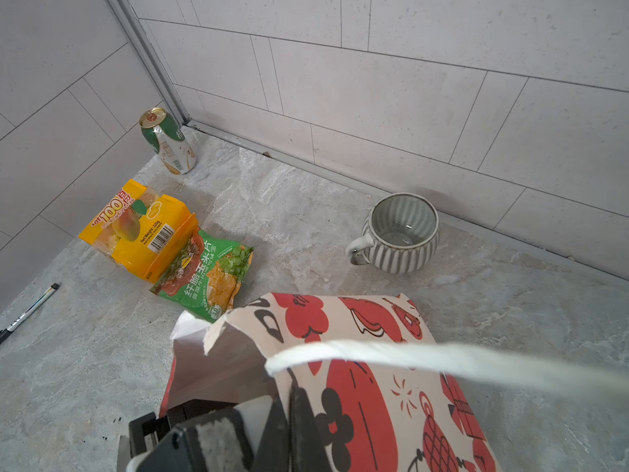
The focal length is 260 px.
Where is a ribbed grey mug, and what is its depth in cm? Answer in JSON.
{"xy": [391, 248], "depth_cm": 33.9}
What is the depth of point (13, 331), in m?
0.480
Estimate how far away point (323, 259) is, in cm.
43.2
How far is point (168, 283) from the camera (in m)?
0.439
